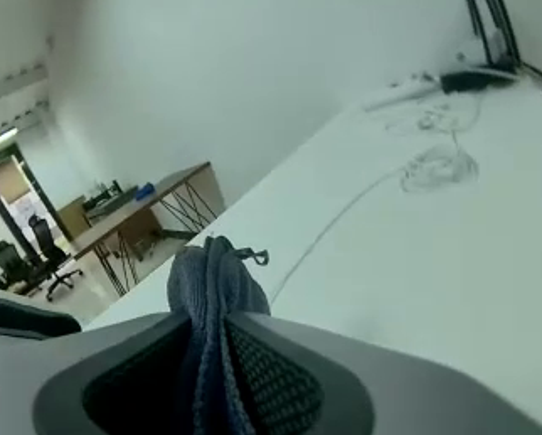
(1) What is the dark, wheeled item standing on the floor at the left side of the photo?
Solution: It is an office chair.
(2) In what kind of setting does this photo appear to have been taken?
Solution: It appears to have been taken in an office or workspace with pale walls.
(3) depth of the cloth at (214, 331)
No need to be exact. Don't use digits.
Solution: Ten centimetres
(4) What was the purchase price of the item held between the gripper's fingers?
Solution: The purchase price cannot be determined from the photo.
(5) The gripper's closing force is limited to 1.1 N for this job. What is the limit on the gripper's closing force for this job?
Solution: 1.1 N
